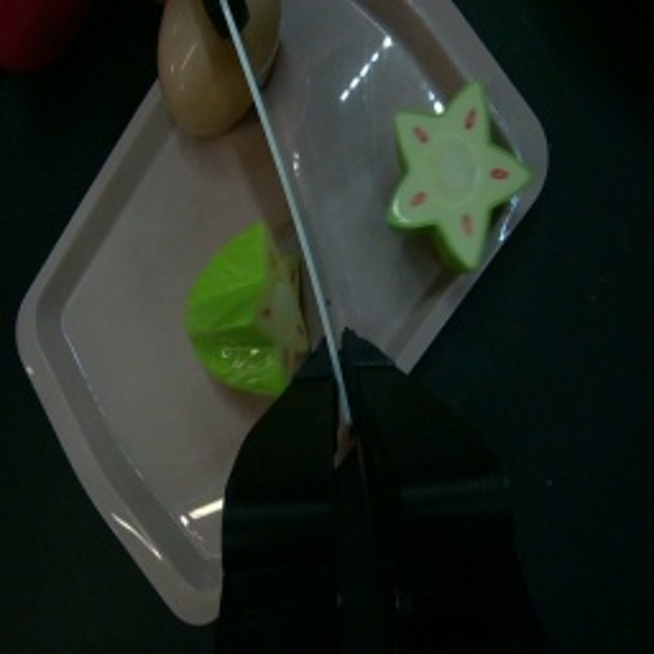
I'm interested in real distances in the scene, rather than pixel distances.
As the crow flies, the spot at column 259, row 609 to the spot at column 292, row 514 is 1.3 centimetres.
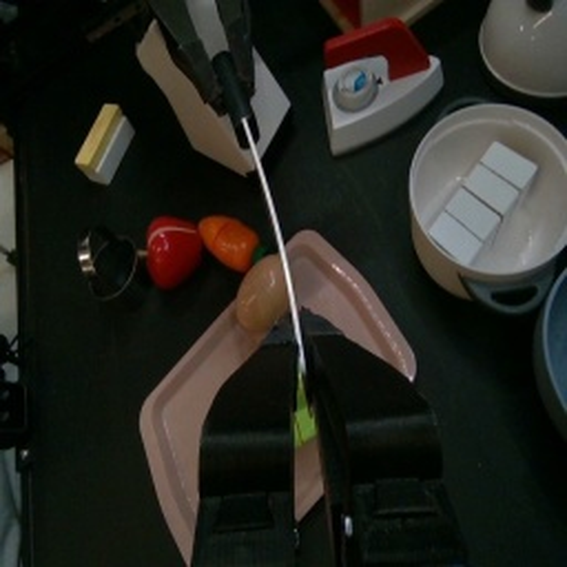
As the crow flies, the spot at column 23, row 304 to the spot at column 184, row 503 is 31.4 centimetres.
